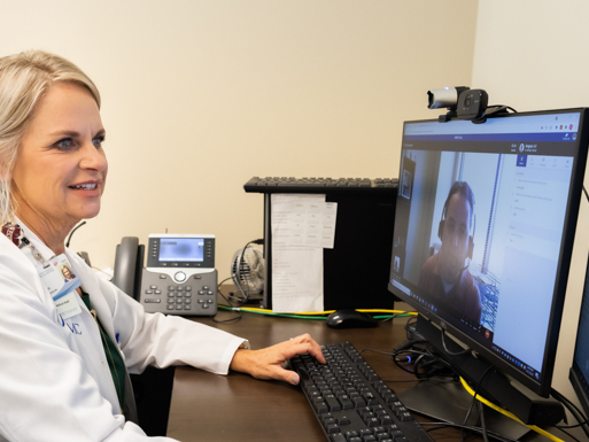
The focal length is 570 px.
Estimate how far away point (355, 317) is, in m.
1.42
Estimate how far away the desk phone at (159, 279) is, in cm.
156.8
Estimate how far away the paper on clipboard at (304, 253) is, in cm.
150.3
